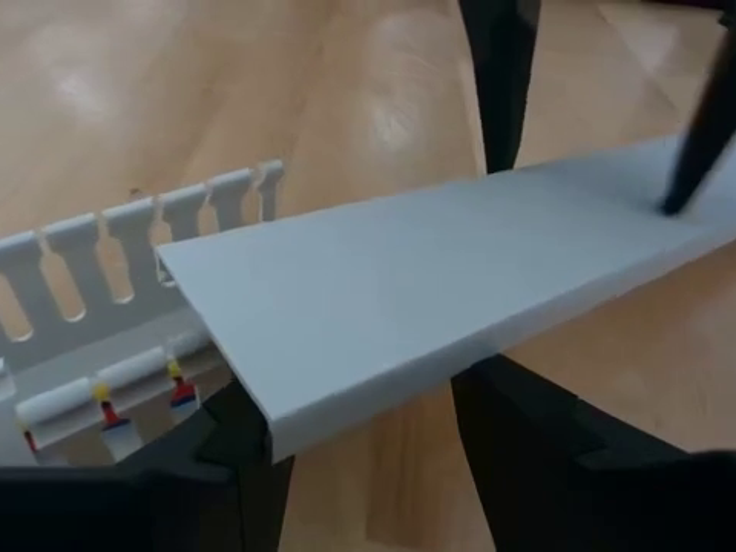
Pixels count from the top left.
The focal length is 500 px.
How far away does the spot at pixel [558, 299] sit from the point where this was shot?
10.0cm
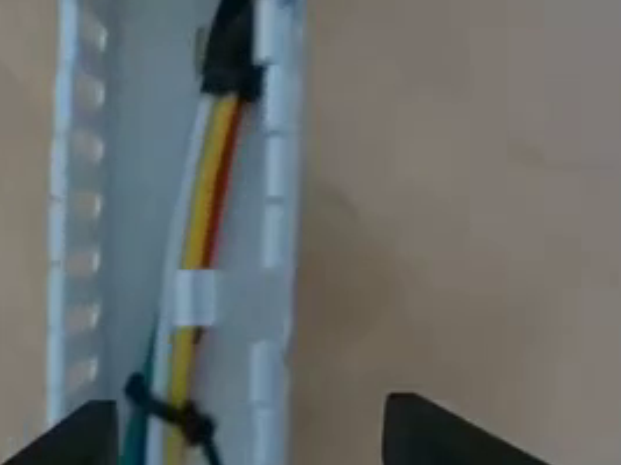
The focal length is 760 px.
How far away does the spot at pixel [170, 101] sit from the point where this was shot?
19.8cm
